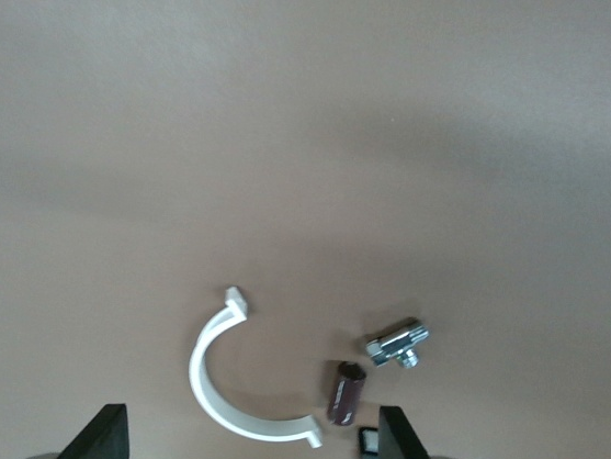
- Suppose the metal fitting at (397, 340) and the white curved clip at (240, 423) swapped positions. From the camera's view, which side of the white curved clip at (240, 423) would the metal fitting at (397, 340) sit on, left or right?
- left
- Which is horizontally closer to the image's right edge, the metal fitting at (397, 340) or the white curved clip at (240, 423)?
- the metal fitting
- If you rotated this photo by 180 degrees, would the white curved clip at (240, 423) be the higher of the two, compared with the metal fitting at (397, 340)?
- yes
